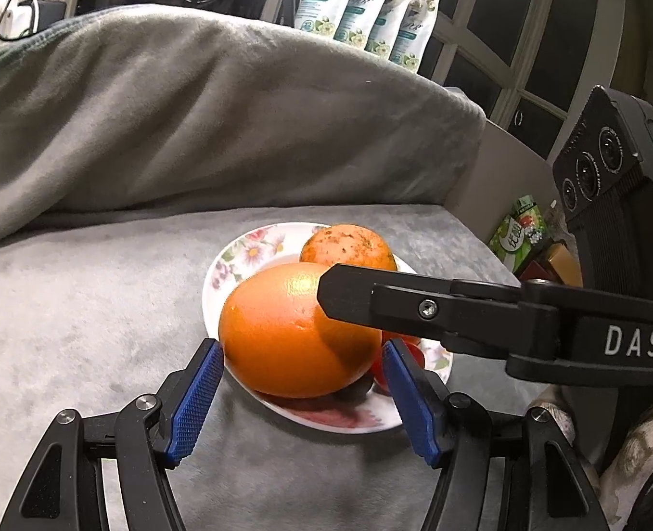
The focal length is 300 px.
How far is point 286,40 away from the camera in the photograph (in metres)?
0.207

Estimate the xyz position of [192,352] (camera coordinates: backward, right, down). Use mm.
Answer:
(-165, -83, 55)

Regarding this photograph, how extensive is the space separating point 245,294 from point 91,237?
19.3 cm

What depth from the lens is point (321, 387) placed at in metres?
0.122

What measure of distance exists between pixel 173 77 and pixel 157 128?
1.81 inches

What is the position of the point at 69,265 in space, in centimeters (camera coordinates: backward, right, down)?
(-17.0, -20.4, 0.0)

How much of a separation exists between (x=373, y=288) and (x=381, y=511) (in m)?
0.133

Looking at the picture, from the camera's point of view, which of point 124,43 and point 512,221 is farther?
point 512,221

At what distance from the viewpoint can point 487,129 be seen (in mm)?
429

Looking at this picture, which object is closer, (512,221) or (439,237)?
(439,237)

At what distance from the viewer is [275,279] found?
4.91 inches

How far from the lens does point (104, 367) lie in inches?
5.24

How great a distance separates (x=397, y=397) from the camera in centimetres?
9.8

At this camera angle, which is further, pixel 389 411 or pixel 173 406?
pixel 389 411

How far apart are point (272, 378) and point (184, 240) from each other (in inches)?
6.73

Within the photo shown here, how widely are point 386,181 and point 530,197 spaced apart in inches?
21.38

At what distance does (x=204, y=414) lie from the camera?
3.43 inches

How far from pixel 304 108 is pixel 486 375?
29.7cm

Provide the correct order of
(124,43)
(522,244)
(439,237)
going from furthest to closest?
(522,244) > (439,237) > (124,43)

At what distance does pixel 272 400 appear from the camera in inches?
5.16

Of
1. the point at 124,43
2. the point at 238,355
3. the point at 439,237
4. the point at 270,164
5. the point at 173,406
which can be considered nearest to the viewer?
the point at 173,406

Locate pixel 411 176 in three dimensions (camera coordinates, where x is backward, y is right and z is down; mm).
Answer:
(-406, 125, -128)

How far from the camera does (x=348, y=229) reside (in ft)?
0.688
